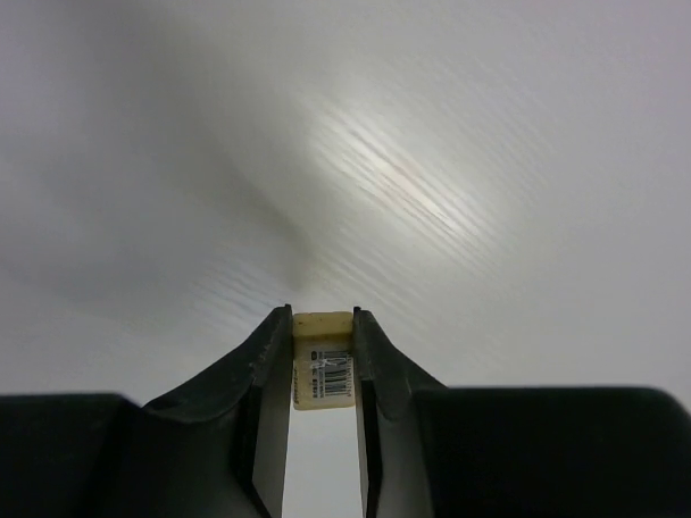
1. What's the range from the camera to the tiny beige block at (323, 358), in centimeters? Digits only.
13.5
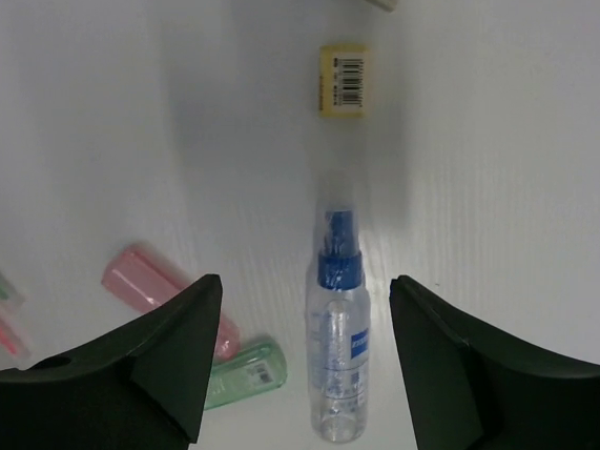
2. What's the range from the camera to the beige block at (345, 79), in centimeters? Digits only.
18.9
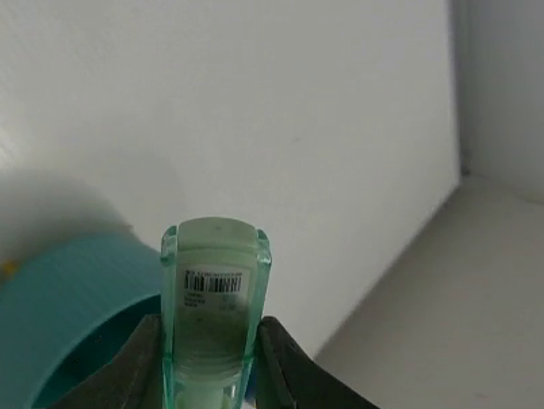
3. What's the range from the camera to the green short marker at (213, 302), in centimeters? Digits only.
11.9
